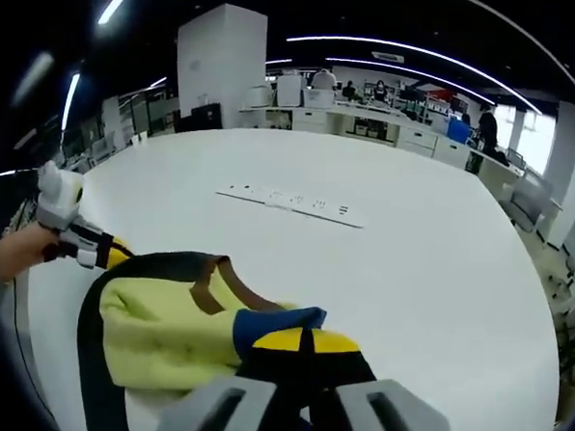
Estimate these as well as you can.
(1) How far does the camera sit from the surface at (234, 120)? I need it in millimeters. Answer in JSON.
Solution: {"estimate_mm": 2491}
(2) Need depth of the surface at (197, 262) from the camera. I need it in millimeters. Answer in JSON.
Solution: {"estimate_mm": 237}
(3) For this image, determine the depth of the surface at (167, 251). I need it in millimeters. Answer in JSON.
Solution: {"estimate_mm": 270}
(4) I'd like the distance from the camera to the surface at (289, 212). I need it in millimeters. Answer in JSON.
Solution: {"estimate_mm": 341}
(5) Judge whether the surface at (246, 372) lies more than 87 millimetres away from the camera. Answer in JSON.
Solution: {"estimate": false}
